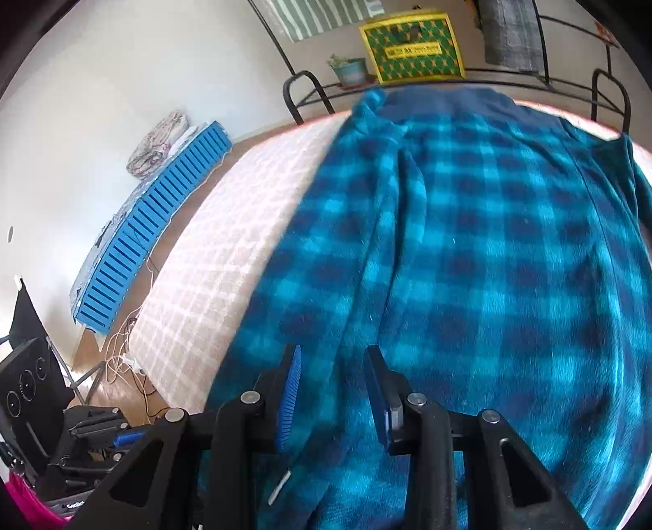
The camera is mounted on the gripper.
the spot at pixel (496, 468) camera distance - 4.0 centimeters
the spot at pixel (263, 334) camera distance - 20.3 centimeters
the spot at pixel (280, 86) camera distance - 134.2 centimeters
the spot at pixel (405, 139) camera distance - 30.4 centimeters
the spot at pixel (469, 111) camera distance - 30.1 centimeters
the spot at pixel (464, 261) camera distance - 18.2 centimeters
